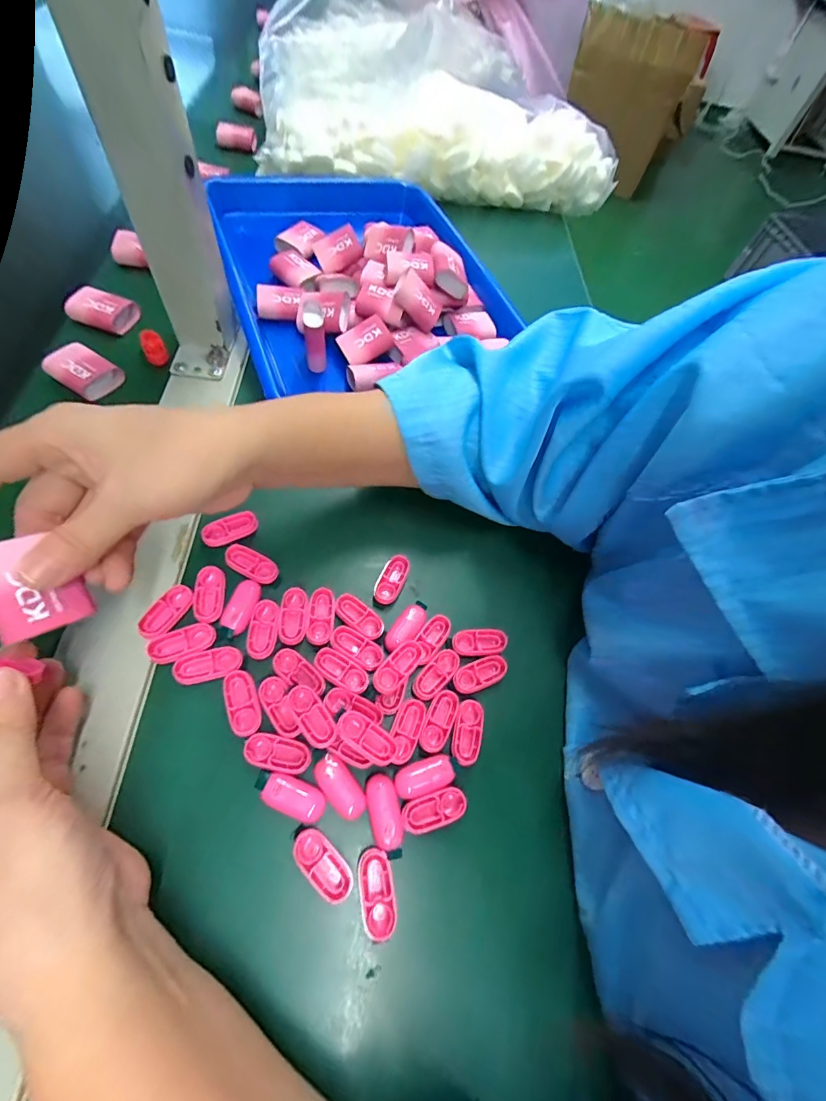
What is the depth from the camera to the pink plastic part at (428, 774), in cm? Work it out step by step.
Opposite edges: (395, 788), (453, 766)
Actual size across the line of sight ~ 3.3 cm
Size in the image = sqrt((453 - 395)**2 + (788 - 766)**2) = 62 px
Focal length ~ 420 px
Depth = focal length * actual size / size in the image = 420 * 3.3 / 62 = 22.4 cm
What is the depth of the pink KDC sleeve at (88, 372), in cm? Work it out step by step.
Opposite edges: (52, 351), (114, 391)
Actual size across the line of sight ~ 5.6 cm
Size in the image = sqrt((114 - 52)**2 + (391 - 351)**2) = 74 px
Depth = focal length * actual size / size in the image = 420 * 5.6 / 74 = 31.8 cm
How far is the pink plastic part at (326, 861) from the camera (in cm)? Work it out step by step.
Opposite edges: (296, 833), (347, 898)
Actual size across the line of sight ~ 3.9 cm
Size in the image = sqrt((347 - 296)**2 + (898 - 833)**2) = 83 px
Depth = focal length * actual size / size in the image = 420 * 3.9 / 83 = 19.7 cm
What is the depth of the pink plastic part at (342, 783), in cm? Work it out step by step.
Opposite edges: (320, 760), (359, 816)
Actual size across the line of sight ~ 3.5 cm
Size in the image = sqrt((359 - 320)**2 + (816 - 760)**2) = 68 px
Depth = focal length * actual size / size in the image = 420 * 3.5 / 68 = 21.6 cm
